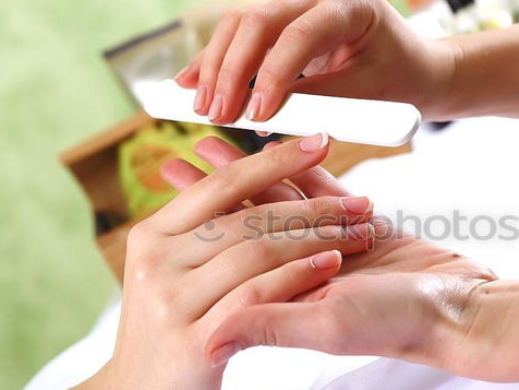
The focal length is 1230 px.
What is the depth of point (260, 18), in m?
0.742
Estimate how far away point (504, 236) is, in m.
0.847
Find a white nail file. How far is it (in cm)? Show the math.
Location: (299, 115)
Endpoints: (137, 97), (417, 126)
Size in pixels = √((417 - 137)² + (126 - 97)²) = 281 px
Physical size ≈ 15.5 cm
Depth = focal length · physical size / size in pixels = 1230 · 15.5 / 281 = 67.8 cm
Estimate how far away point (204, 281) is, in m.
0.673
